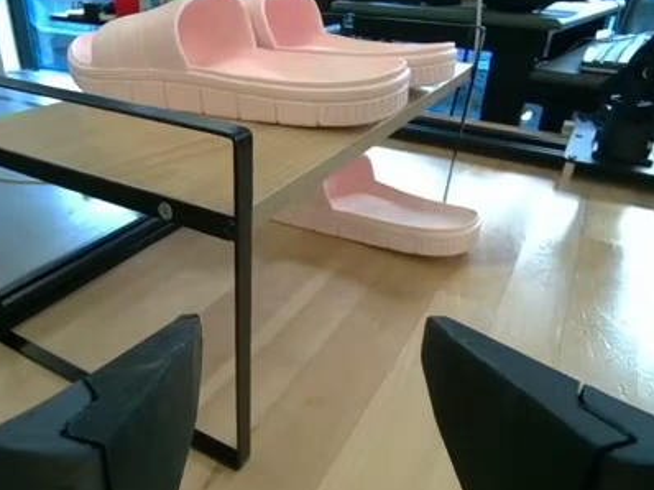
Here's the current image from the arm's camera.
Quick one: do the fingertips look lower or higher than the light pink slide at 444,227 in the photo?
lower
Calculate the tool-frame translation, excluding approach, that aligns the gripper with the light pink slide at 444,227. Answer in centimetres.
right: 14.1 cm, then down: 8.3 cm
